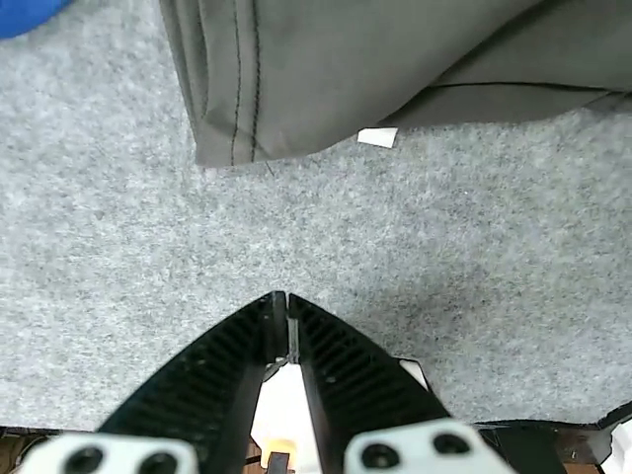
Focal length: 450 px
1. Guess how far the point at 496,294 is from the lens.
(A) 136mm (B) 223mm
(B)
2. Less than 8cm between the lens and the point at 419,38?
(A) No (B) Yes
(A)
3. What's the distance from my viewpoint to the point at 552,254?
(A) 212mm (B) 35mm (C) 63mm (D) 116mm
(A)
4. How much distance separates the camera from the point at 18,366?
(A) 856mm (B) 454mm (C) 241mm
(C)
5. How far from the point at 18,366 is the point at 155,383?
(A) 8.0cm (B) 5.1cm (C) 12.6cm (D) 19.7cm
(D)
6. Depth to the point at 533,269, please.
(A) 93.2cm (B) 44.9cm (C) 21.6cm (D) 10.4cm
(C)
